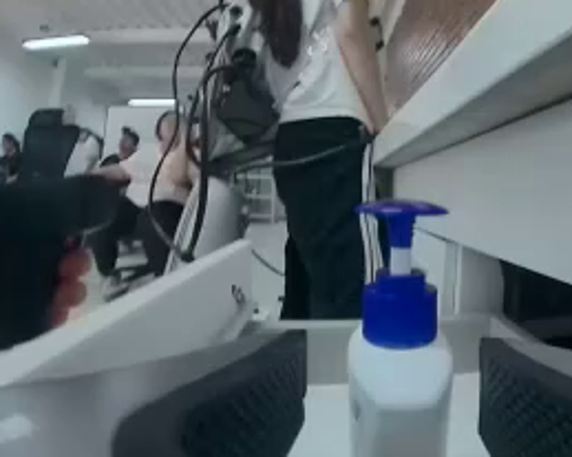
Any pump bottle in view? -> yes
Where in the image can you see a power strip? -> not in view
